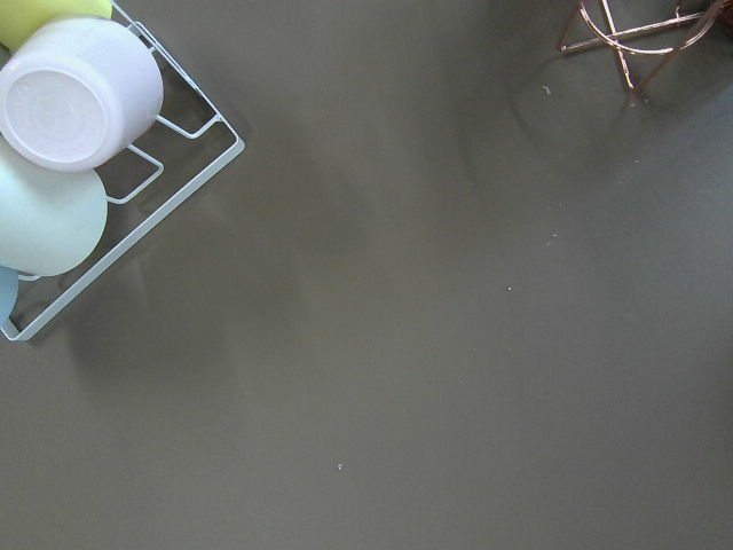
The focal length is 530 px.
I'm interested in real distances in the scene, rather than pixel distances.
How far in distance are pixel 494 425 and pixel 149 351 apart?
255 mm

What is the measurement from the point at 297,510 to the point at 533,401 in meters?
0.181

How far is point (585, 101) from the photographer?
0.381 m

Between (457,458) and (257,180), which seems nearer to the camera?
(457,458)

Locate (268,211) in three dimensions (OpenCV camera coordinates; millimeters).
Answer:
(-73, -50, 395)

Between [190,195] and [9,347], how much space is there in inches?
7.14

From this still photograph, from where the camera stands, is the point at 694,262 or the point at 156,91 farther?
the point at 694,262

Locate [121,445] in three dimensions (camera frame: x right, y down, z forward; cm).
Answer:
(-18.0, 12.3, 39.1)

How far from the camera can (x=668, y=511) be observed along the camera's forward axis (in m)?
0.352

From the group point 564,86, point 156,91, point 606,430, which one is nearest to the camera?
point 156,91

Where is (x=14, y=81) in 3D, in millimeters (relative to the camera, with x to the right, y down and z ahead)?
(-159, -89, 239)

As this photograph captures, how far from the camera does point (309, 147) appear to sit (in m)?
0.397

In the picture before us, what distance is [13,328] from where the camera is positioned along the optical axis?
0.400m

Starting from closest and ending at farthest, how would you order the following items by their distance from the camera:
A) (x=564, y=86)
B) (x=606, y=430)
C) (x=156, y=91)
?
1. (x=156, y=91)
2. (x=606, y=430)
3. (x=564, y=86)

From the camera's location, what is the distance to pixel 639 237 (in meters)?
0.369

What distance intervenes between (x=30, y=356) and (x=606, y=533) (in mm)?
432

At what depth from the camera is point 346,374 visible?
1.246ft

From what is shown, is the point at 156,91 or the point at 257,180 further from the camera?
the point at 257,180

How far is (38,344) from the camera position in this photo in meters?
0.403

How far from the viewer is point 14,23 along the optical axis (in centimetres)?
29.8

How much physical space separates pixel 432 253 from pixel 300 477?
184 millimetres

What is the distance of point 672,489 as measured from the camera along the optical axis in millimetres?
353

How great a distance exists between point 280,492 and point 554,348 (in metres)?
0.217
